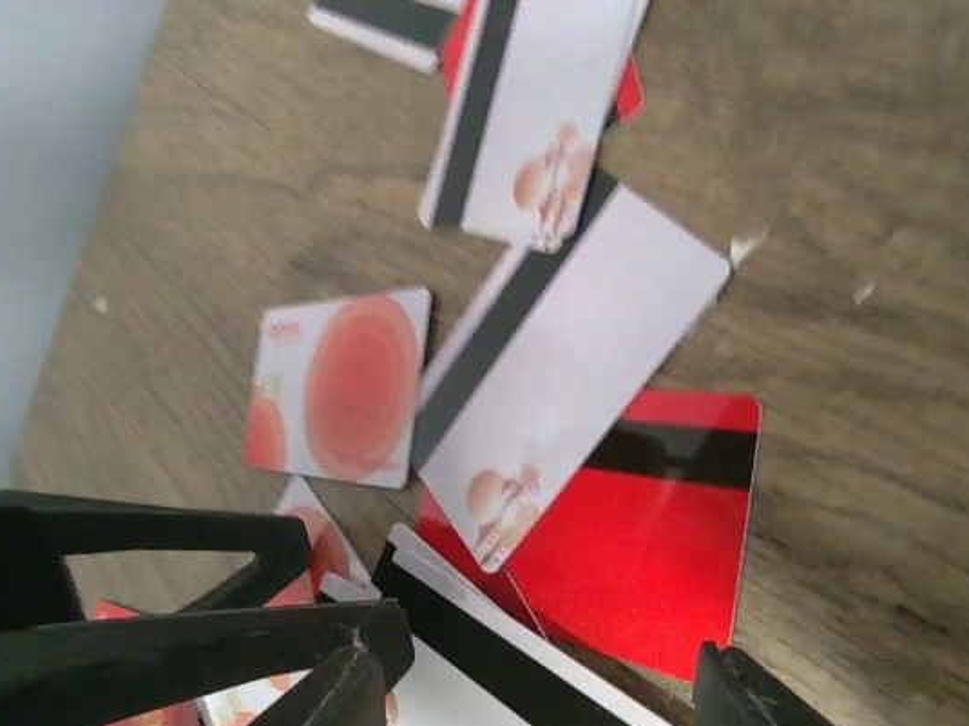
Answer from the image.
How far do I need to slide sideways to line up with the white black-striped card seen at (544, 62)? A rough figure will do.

1 millimetre to the right

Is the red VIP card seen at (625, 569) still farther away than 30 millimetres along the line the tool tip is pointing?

Yes

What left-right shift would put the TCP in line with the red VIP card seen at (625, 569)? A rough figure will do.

18 millimetres to the right

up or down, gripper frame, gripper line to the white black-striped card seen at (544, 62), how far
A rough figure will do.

81 millimetres up

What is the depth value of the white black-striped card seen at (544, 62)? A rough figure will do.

175 millimetres

